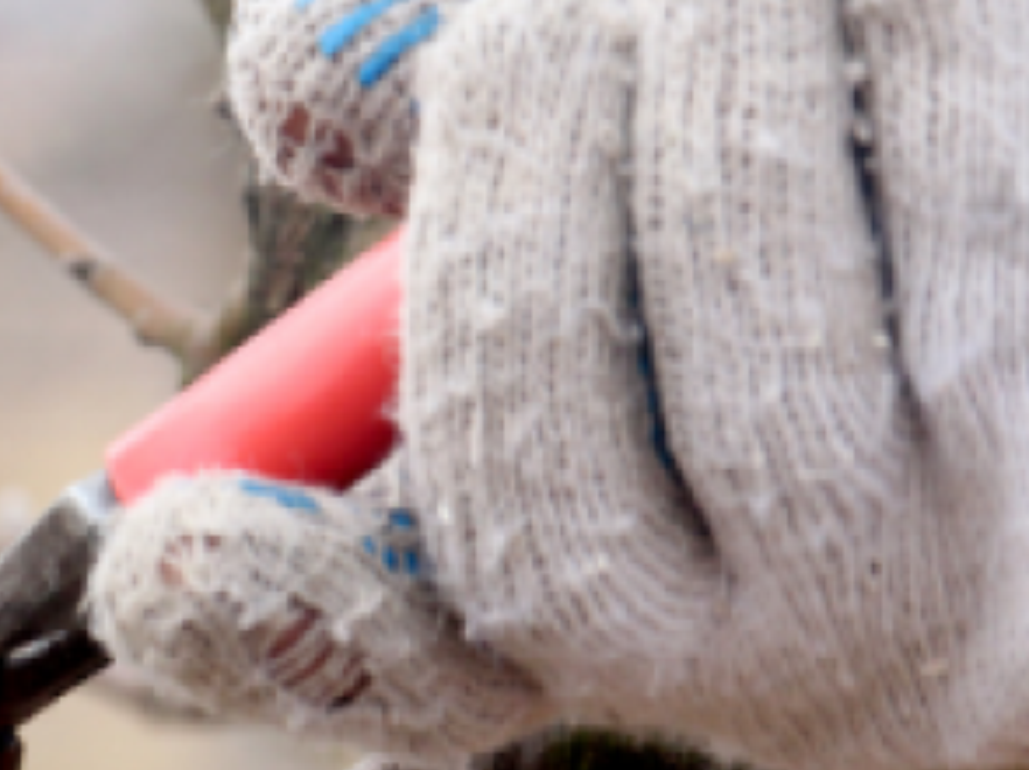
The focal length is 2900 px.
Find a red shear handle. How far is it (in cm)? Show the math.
Position in the image: (288, 393)
Edges: (120, 498), (397, 323)
Apparent size = √((397 - 120)² + (498 - 323)²) = 328 px
True size ≈ 3.4 cm
Depth = focal length × true size / apparent size = 2900 × 3.4 / 328 = 30.1 cm
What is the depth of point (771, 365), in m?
0.274
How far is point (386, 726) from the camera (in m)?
0.292
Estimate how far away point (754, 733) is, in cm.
29.9
